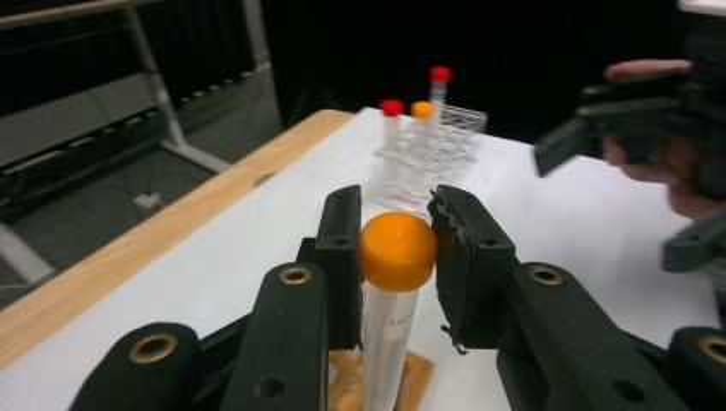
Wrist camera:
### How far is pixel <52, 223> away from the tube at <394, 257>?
69.6 inches

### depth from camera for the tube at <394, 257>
3.4 inches

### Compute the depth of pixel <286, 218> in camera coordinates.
17.6 inches

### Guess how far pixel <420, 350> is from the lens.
12.2 inches

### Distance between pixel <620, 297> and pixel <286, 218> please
13.9 inches

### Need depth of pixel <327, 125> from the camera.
26.6 inches

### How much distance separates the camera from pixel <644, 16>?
26.5 inches

